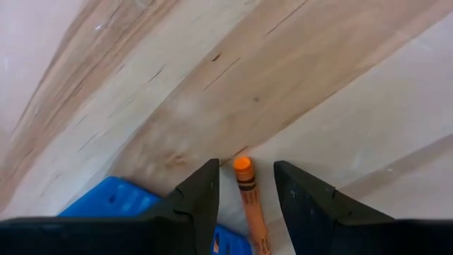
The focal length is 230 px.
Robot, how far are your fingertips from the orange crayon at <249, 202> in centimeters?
Approx. 1.6 centimeters.
